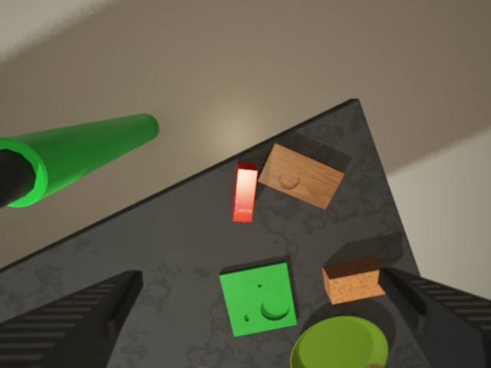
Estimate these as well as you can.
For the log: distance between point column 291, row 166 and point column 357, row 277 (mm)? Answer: 186 millimetres
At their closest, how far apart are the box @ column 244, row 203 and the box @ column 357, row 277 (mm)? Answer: 146 millimetres
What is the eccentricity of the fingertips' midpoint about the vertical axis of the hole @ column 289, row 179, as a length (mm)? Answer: 72 millimetres
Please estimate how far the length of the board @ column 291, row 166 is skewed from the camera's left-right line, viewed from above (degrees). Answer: 24 deg
